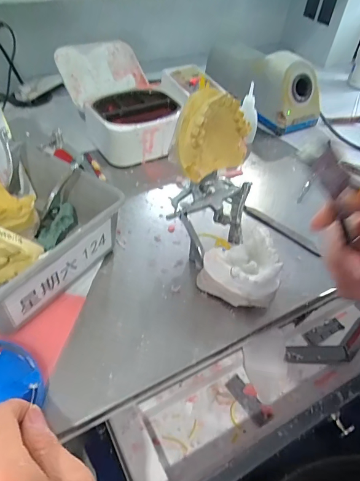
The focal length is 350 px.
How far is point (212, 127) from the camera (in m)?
0.274
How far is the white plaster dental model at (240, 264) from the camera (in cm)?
32.6
